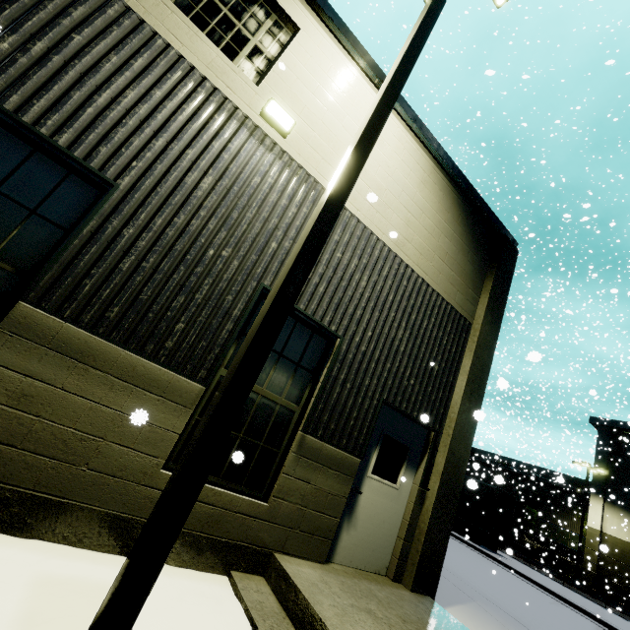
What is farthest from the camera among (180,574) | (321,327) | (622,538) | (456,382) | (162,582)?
(622,538)

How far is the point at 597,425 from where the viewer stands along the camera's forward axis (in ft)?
111

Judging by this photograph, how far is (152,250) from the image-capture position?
366 centimetres

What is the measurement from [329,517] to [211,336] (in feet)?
10.4

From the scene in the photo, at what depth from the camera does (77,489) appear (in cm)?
314

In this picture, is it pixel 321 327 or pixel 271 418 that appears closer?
pixel 271 418

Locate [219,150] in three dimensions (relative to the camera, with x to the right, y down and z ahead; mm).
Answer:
(-1271, -2184, 4172)

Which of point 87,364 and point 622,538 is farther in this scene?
point 622,538

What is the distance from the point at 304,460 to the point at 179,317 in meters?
2.62

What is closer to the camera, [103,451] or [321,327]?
[103,451]

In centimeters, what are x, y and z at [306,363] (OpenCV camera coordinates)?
(-13, 74, 480)

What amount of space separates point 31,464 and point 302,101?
5715mm

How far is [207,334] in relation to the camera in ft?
12.8

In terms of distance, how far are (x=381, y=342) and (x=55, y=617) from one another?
4700mm

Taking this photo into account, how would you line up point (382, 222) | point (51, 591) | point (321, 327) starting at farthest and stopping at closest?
1. point (382, 222)
2. point (321, 327)
3. point (51, 591)

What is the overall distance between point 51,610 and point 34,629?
21 cm

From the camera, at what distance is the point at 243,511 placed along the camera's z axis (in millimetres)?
3984

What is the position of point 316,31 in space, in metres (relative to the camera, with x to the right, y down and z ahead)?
(0.02, -4.67, 5.20)

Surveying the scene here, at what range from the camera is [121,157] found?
3568 mm

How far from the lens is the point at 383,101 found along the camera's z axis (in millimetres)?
3266

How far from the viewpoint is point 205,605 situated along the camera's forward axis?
3.15 meters

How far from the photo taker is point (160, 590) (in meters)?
3.07

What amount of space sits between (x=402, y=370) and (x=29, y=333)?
511 centimetres
